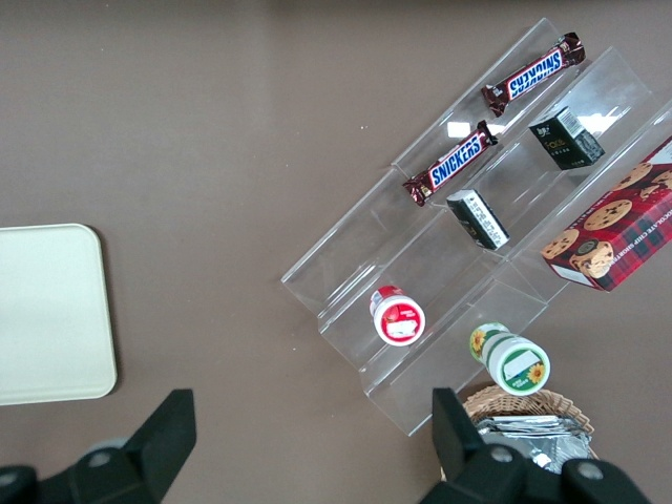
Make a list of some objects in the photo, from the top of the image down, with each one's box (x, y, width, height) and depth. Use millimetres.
1. clear plastic tiered rack: [282, 19, 377, 416], 609 mm
2. small black box: [529, 107, 76, 63], 467 mm
3. brown chocolate bar: [403, 121, 95, 85], 514 mm
4. small black box: [447, 189, 62, 61], 450 mm
5. white cup with red label: [370, 286, 55, 60], 401 mm
6. white cup with green label: [469, 322, 81, 74], 392 mm
7. wicker basket: [464, 385, 130, 50], 608 mm

